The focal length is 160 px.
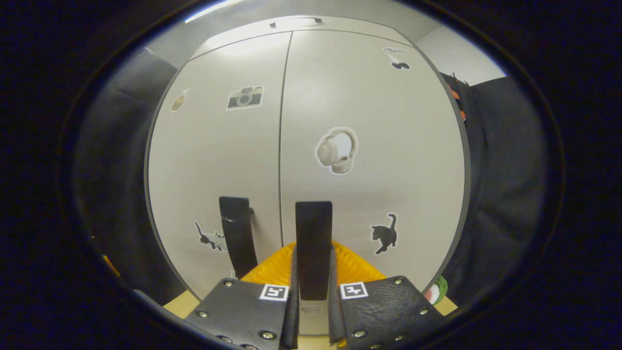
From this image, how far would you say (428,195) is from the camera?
156mm

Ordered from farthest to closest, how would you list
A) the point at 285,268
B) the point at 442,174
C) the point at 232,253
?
the point at 442,174 → the point at 232,253 → the point at 285,268

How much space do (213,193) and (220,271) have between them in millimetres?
132

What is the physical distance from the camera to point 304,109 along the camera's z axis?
0.536 ft

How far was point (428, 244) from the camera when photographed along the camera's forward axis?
0.155 meters

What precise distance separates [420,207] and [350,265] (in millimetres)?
131

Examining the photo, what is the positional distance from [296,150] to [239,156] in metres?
0.065

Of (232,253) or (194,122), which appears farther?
(194,122)

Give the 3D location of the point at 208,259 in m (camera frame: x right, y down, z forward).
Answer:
(-0.150, 0.133, 0.159)

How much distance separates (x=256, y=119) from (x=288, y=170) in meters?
0.081

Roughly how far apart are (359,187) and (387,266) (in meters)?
0.127

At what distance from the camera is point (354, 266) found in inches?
3.36

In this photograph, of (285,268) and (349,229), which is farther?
(349,229)

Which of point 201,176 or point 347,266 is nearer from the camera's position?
point 347,266

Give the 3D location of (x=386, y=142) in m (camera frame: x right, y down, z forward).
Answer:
(0.085, -0.047, 0.158)

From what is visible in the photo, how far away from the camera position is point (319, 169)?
15.9 centimetres

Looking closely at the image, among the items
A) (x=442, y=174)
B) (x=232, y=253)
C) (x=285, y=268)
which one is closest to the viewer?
(x=285, y=268)

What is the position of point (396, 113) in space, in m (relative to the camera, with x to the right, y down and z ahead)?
(0.107, -0.093, 0.159)

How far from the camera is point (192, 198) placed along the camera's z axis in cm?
16.1

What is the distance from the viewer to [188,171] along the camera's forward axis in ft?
0.531

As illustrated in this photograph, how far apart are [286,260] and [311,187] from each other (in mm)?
86

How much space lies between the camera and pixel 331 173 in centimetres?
15.8

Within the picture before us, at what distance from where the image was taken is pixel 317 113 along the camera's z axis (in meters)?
0.163
